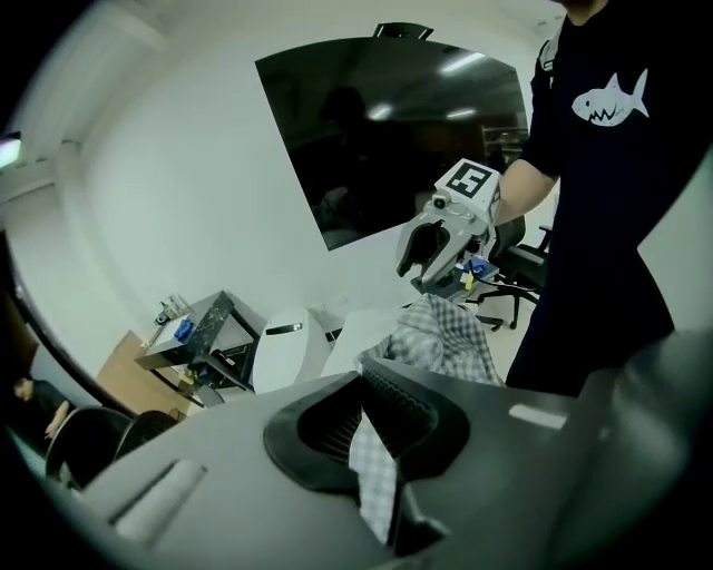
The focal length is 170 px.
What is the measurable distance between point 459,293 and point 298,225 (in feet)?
3.154

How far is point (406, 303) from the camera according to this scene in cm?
142.6

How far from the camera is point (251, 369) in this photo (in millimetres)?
1068

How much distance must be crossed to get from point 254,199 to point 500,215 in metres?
1.083

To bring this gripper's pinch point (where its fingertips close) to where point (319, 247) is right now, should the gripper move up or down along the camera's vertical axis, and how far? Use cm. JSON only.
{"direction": "up", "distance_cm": 26.2}

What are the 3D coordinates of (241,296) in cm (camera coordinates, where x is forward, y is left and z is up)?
(110.6, 88.0, -12.1)

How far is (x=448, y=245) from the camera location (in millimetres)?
213

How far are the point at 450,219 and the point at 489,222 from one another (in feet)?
0.186

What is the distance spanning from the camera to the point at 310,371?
90.6 cm

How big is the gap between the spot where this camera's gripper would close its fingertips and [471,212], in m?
0.231

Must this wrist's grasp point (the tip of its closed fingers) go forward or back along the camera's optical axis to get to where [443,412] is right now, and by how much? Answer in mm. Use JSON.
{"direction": "back", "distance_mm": 59}

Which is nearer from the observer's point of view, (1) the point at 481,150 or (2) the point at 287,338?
(1) the point at 481,150

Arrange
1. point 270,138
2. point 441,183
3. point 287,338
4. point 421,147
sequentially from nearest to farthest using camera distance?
point 441,183 < point 421,147 < point 270,138 < point 287,338

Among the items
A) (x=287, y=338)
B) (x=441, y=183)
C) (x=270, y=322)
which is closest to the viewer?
(x=441, y=183)

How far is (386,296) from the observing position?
134.9 centimetres

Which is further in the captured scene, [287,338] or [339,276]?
[339,276]

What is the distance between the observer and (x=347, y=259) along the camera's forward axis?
112.5cm

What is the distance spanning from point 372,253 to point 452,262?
0.940m

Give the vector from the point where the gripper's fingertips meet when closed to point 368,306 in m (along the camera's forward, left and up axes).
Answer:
(1.263, -0.066, -0.163)

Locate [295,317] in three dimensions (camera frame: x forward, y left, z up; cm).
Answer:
(109.9, 43.4, -25.7)

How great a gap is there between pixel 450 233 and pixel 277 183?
0.945m

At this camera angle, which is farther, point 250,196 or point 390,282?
point 390,282

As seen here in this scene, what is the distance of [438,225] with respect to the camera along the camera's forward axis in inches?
9.54

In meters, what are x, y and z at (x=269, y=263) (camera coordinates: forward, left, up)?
(1.028, 0.592, 0.113)

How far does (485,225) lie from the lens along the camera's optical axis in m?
0.195

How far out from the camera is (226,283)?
102.9cm

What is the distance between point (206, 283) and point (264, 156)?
96.7cm
